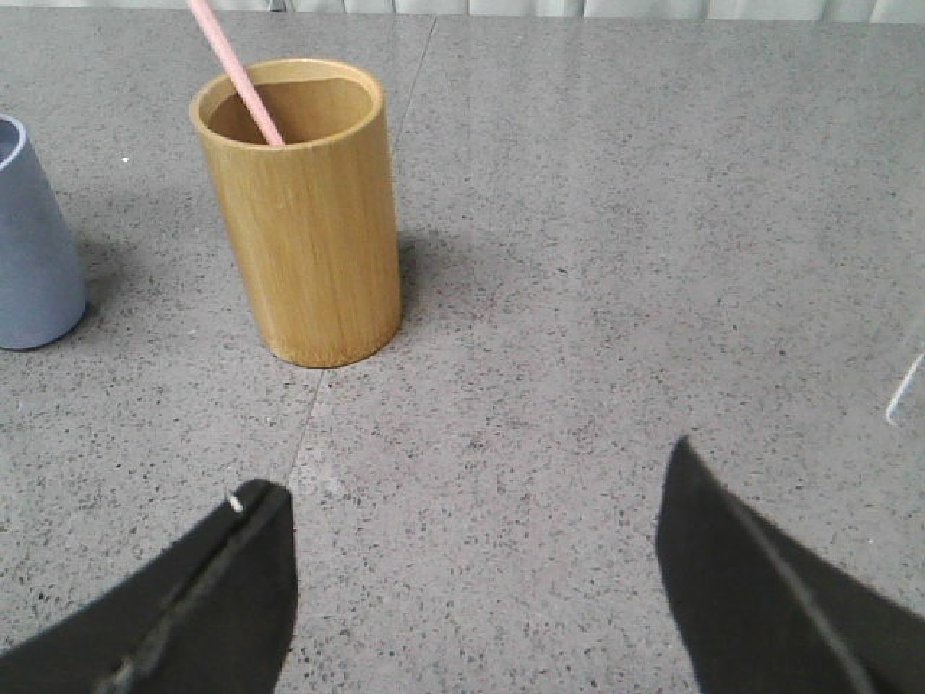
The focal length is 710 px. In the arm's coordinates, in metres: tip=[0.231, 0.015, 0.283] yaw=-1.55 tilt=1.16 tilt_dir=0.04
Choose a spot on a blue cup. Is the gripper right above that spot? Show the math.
Blue cup: at (44, 295)
Spot straight below the gripper: below the picture
Offset right in the picture: about -0.223 m
Offset up in the picture: about 0.217 m
Picture right, in the arm's axes = (cos(yaw), sin(yaw)) = (cos(-1.55), sin(-1.55)) = (0.021, -1.000)
Picture up, in the arm's axes = (-sin(yaw), cos(yaw)) = (1.000, 0.021)
Move = offset right * picture right + offset up * picture up = -0.223 * (0.021, -1.000) + 0.217 * (1.000, 0.021) = (0.212, 0.228) m
Goal = tip + move = (0.231, 0.015) + (0.212, 0.228) = (0.443, 0.243) m
Distance to move = sqrt(0.212^2 + 0.228^2) = 0.311 m
Lined up (within 0.02 m)? 0.311 >= 0.02, so no
